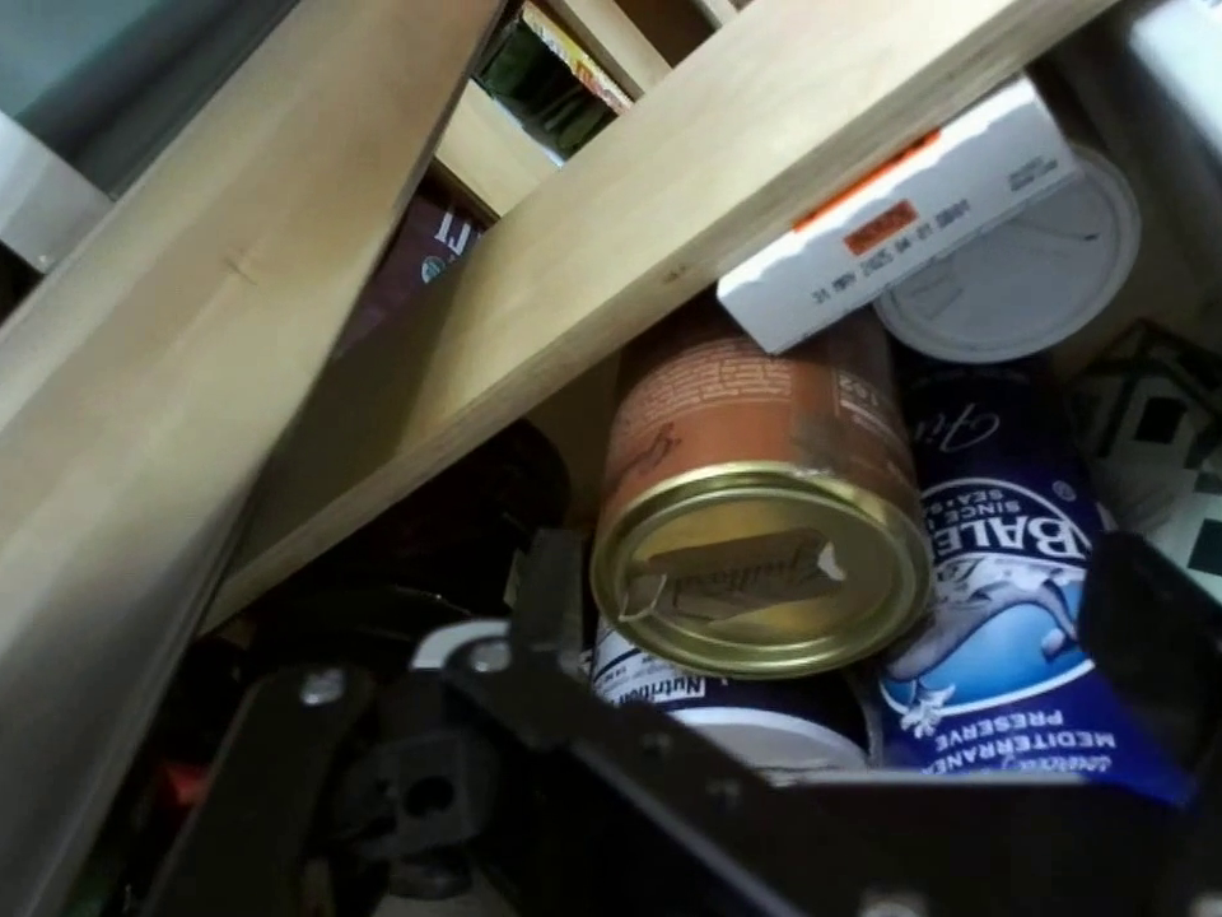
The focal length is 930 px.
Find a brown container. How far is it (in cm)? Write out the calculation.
Pixel: (760, 545)
Endpoints: (749, 677), (781, 357)
Size in the image = √((781 - 749)² + (677 - 357)²) = 322 px
Actual size ≈ 7.7 cm
Depth = focal length · actual size / size in the image = 930 · 7.7 / 322 = 22.2 cm
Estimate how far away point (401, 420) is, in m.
0.268
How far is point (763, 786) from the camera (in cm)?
8.6
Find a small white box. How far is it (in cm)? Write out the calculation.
Pixel: (992, 161)
Endpoints: (737, 319), (1054, 121)
Size in the image = √((1054 - 737)² + (319 - 121)²) = 374 px
Actual size ≈ 7.1 cm
Depth = focal length · actual size / size in the image = 930 · 7.1 / 374 = 17.7 cm
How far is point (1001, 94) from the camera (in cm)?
17.2
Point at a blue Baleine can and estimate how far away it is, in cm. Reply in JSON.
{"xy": [997, 698], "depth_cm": 20.8}
